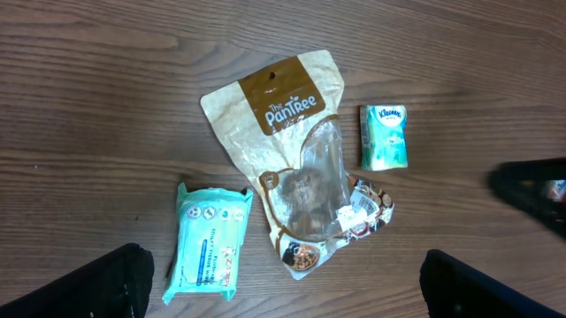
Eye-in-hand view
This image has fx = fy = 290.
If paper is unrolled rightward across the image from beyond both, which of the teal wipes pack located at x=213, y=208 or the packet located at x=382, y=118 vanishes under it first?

the teal wipes pack

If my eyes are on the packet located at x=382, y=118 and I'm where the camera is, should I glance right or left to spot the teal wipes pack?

left

